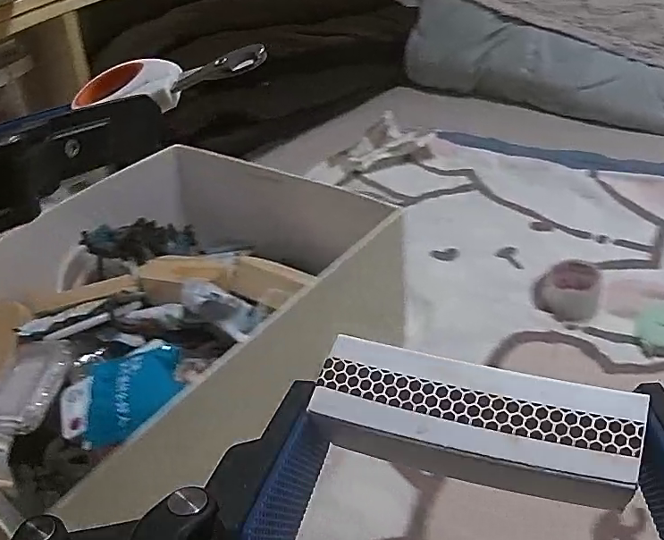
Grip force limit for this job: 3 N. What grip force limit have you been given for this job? 3 N
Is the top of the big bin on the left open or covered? Open
So how far away from us is the blue packet near (122, 396) in this picture? I need it in cm. A rough figure will do. Leave out the unit. 27
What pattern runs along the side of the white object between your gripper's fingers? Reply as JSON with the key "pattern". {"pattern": "honeycomb"}
If you stretched a string from the point near (154, 80) straight to the honeycomb strike strip near (484, 432), how long would it be? I need it in cm. A rough figure will do. Leave out the unit. 15
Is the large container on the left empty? No, it is filled with assorted items.
